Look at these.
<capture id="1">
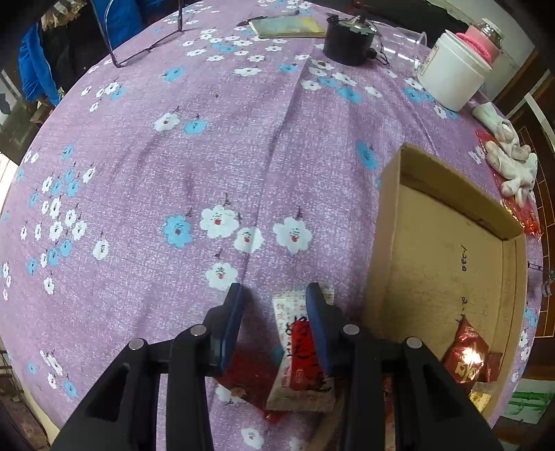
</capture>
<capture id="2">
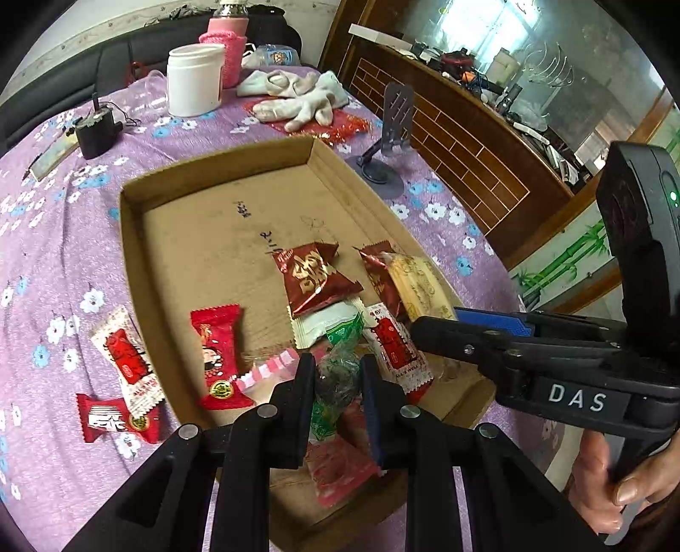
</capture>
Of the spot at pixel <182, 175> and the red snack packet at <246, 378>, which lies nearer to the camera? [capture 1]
The red snack packet at <246, 378>
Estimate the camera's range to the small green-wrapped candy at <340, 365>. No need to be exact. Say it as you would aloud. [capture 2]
Eleven centimetres
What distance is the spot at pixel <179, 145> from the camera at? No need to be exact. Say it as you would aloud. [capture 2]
Twenty-four centimetres
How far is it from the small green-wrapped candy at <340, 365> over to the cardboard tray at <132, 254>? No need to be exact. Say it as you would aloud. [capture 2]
Seventeen centimetres
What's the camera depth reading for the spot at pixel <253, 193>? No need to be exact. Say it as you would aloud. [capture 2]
Twenty-three centimetres
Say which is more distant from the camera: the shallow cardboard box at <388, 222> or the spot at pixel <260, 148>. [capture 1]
The spot at pixel <260, 148>
